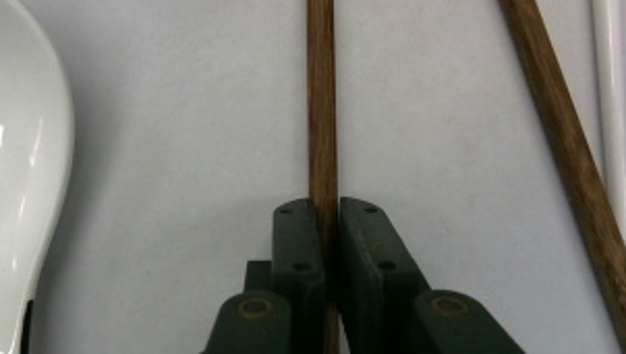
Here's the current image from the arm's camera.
Say the depth of the point at 519,9. Round it.
Answer:
Somewhere near 11 cm.
The point at 622,25 is how far from the camera? Round it.
Answer:
Roughly 12 cm.
Need depth of the point at 556,303 from the camera. Round it.
Answer:
I'd say 11 cm.
